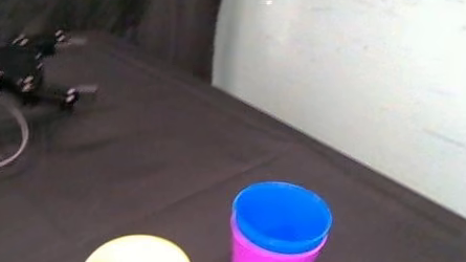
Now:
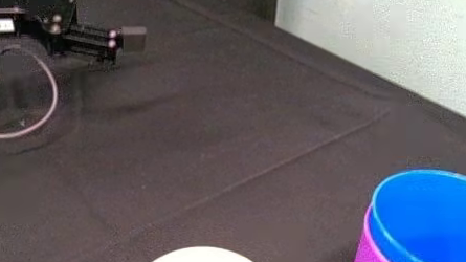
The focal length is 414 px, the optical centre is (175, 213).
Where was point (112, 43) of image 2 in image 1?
[70, 98]
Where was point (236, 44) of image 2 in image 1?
[174, 96]
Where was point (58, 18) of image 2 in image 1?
[30, 78]
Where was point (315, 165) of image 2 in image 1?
[228, 189]
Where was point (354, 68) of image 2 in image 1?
[265, 117]
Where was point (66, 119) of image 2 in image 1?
[33, 156]
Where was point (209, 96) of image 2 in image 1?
[150, 138]
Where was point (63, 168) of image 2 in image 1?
[31, 193]
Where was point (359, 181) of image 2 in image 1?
hidden
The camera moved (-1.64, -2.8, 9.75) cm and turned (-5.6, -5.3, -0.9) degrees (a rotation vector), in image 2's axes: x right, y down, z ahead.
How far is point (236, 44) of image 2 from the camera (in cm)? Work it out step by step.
Same point in image 1: (174, 96)
Lens distortion: small
Corrected for the turn = (174, 96) rotated by (5.6, 5.3, 0.9) degrees = (215, 51)
Parallax in x = 215 - 236 = -21 px
Pixels from centre = 215 - 175 = 40 px
Depth = (focal length * move right - pixels from centre * move ahead) / parallax = (414 * (-1.64) - 40 * 9.75) / (-21) = (-678.96 - 390) / (-21) = -1068.96 / (-21) = 50.9 cm
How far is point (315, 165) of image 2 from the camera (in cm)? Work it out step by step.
Same point in image 1: (228, 189)
Lens distortion: small
Corrected for the turn = (228, 189) rotated by (5.6, 5.3, 0.9) degrees = (269, 148)
Parallax in x = 269 - 315 = -46 px
Pixels from centre = 269 - 175 = 94 px
Depth = (focal length * move right - pixels from centre * move ahead) / parallax = (414 * (-1.64) - 94 * 9.75) / (-46) = (-678.96 - 916.5) / (-46) = -1595.46 / (-46) = 34.7 cm
